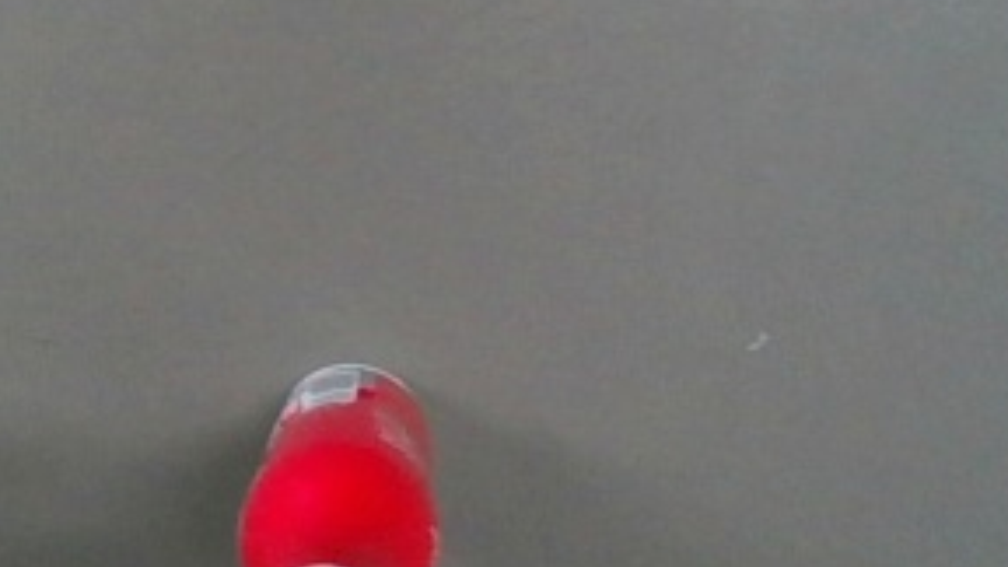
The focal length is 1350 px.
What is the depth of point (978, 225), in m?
0.45
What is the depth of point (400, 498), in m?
0.35
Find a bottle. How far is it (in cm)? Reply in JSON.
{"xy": [337, 523], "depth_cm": 33.0}
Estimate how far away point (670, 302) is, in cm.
45.5
